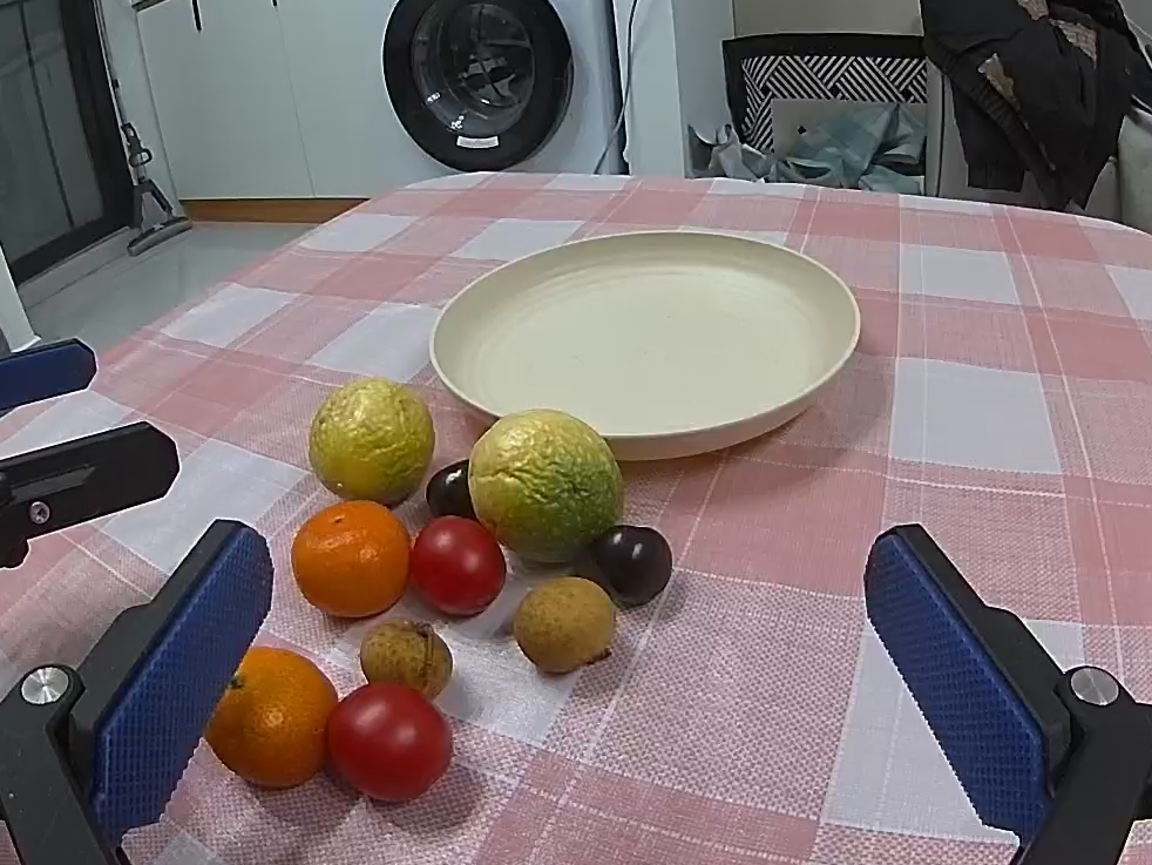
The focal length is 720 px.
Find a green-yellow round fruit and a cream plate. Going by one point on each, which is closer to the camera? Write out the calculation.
Green-yellow round fruit: at (544, 477), depth ≈ 20.9 cm
Cream plate: at (682, 344), depth ≈ 34.4 cm
Compare the depths: 20.9 < 34.4
Closer to the camera: green-yellow round fruit
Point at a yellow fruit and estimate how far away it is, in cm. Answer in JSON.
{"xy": [401, 651], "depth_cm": 17.7}
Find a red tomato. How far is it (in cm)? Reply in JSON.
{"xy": [388, 742], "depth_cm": 14.8}
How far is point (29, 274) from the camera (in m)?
1.92
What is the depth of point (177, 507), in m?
0.27
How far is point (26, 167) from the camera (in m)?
1.84
